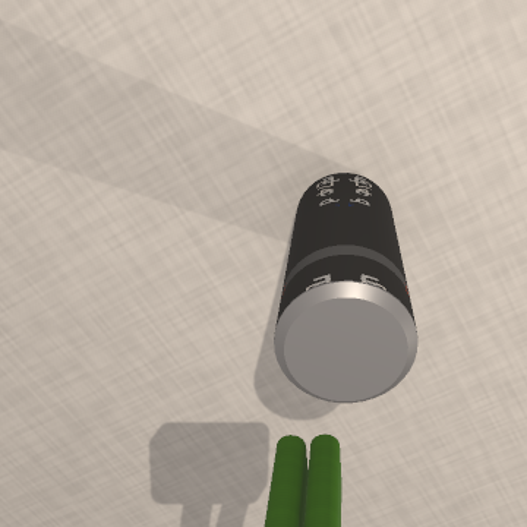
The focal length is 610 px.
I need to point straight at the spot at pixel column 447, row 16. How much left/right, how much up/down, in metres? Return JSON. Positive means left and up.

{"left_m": -0.055, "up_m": 0.064}

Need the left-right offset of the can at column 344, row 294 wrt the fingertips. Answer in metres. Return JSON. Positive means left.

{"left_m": -0.006}

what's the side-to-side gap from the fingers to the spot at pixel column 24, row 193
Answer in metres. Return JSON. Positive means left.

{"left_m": 0.170}

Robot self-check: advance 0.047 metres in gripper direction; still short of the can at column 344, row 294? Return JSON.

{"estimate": true}

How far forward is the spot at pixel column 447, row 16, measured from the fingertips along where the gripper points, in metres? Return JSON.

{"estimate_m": 0.232}

